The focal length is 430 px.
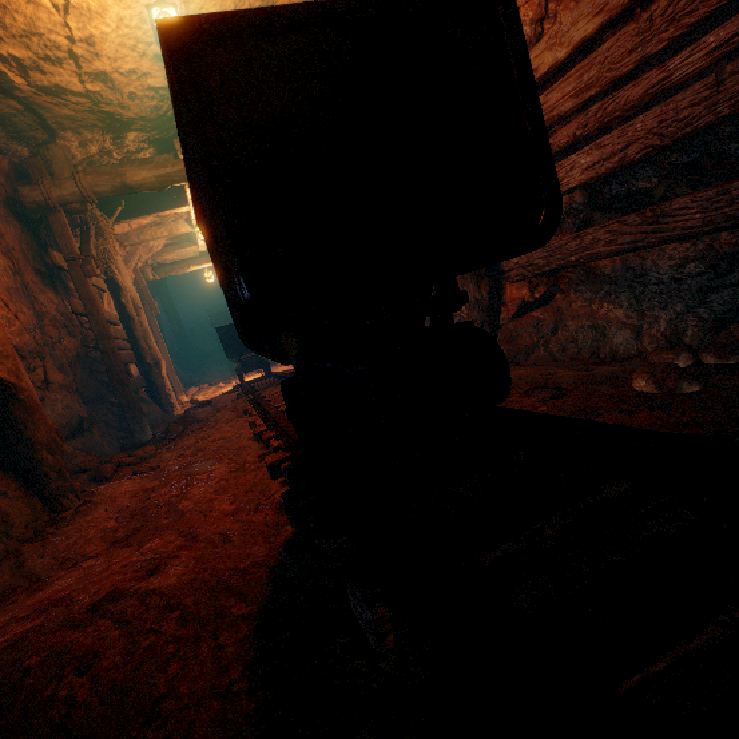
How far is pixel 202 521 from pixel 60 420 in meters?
3.93

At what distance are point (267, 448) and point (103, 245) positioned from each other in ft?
21.2

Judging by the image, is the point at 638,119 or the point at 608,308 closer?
the point at 638,119

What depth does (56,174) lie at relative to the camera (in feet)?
20.1

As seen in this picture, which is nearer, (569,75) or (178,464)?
(569,75)

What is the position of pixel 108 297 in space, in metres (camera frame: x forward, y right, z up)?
(9.99, -6.25, 1.70)

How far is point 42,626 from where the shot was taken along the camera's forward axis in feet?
5.34

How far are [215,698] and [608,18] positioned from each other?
3.82 metres

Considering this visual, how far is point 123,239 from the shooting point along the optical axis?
10.0 m

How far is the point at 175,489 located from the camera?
129 inches

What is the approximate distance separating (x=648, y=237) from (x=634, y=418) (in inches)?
56.1

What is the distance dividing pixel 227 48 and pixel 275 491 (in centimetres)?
243

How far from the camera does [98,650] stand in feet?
4.46

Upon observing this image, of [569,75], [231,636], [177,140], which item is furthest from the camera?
[177,140]

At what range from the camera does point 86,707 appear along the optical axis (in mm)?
1153

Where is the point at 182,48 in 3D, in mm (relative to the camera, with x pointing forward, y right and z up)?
(1030, -450, 765)

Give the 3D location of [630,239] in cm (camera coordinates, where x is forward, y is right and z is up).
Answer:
(297, 173, 86)

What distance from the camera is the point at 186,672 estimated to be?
1222mm

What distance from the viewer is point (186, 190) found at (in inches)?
312

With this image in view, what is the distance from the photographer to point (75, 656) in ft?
4.45

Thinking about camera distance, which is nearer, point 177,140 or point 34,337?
point 34,337

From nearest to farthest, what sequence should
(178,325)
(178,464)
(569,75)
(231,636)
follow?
(231,636), (569,75), (178,464), (178,325)

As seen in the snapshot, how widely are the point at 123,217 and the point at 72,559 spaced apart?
787 centimetres
